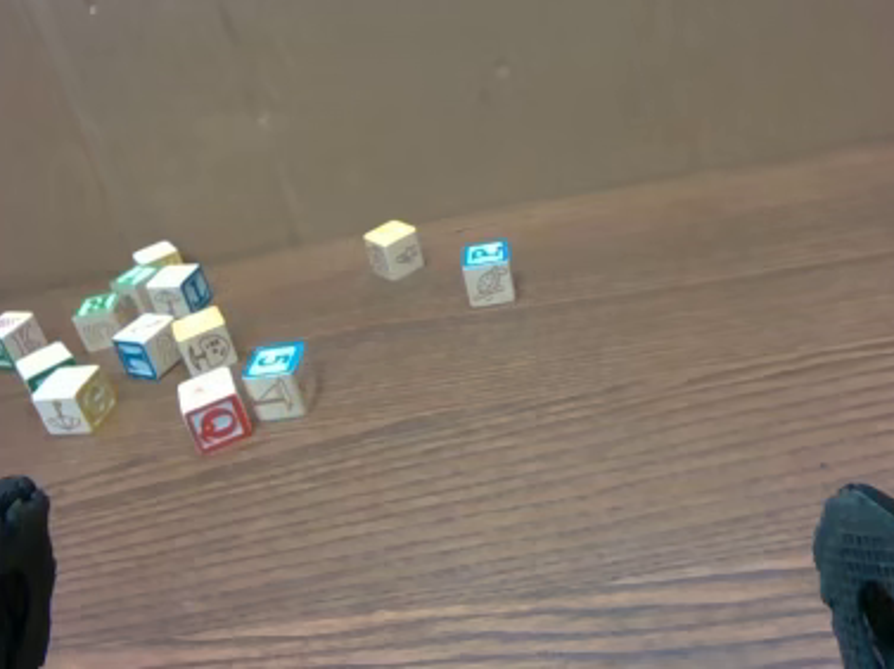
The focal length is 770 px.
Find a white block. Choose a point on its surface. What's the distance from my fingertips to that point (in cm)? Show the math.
Where the fingertips would meet: at (451, 521), depth ≈ 9.5 cm
White block: at (72, 397), depth ≈ 45.0 cm
Forward = object depth - fingertip depth = 45.0 - 9.5 = 35.5 cm
Right of the fingertips ≈ -22.4 cm
Down from the fingertips ≈ 5.9 cm
Straight-line distance = sqrt(forward^2 + right^2 + down^2) = sqrt(35.5^2 + (-22.4)^2 + 5.9^2) = 42.4 cm
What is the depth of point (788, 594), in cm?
27.2
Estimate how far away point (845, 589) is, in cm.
8.9
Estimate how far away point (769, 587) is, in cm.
27.6
